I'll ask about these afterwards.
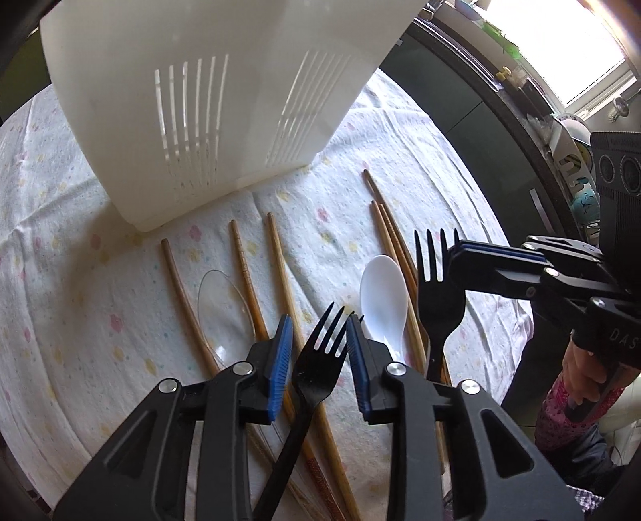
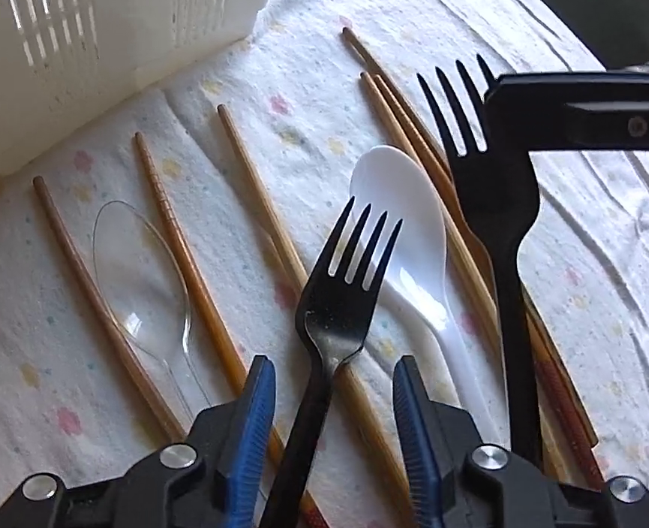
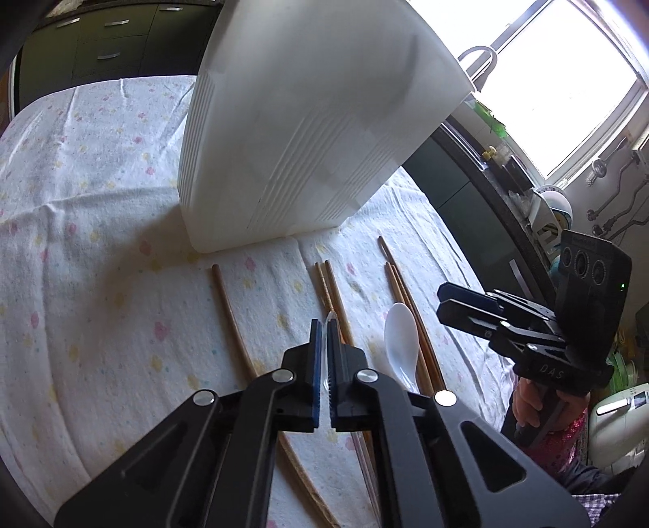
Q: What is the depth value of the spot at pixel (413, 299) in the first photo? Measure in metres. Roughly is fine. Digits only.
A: 0.17
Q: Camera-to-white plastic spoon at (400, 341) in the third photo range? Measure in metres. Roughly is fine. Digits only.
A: 0.18
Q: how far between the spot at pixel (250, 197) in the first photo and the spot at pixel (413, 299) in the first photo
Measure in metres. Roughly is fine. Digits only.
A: 0.13
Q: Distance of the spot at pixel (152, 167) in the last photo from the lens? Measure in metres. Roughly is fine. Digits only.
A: 0.15
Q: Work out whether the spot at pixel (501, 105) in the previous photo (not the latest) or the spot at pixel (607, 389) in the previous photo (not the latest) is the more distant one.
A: spot at pixel (607, 389) in the previous photo (not the latest)
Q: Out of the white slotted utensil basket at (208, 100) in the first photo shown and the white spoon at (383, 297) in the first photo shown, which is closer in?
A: white slotted utensil basket
